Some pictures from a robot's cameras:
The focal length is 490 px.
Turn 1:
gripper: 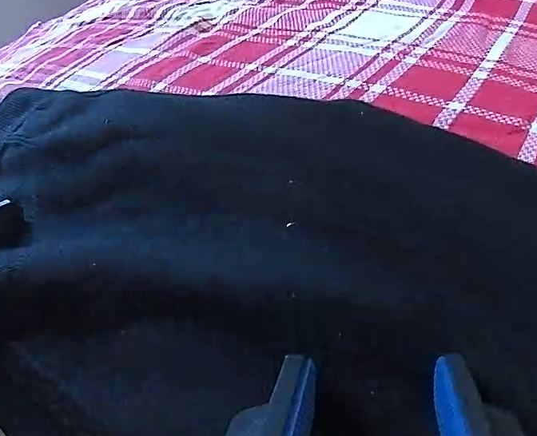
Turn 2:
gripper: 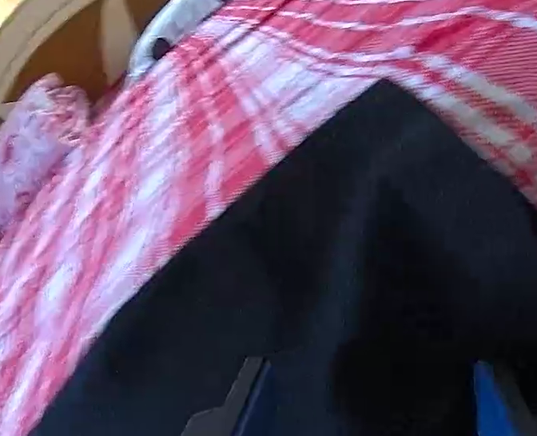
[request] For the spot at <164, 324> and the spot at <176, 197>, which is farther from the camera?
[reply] spot at <176, 197>
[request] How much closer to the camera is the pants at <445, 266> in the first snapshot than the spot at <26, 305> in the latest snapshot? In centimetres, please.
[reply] 45.5
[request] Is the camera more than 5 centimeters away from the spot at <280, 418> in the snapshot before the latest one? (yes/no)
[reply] yes
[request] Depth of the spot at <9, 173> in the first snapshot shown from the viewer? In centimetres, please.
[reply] 22.8
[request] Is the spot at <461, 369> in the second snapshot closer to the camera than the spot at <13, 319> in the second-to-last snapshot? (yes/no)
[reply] yes
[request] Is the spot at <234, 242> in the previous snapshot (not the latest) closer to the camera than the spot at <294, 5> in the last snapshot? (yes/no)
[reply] yes
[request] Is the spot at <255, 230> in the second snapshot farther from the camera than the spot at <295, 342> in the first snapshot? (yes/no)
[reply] yes
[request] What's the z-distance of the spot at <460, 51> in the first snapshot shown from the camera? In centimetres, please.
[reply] 25.6
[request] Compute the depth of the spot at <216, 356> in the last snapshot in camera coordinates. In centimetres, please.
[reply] 15.1
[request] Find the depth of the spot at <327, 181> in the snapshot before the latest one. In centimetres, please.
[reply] 16.0
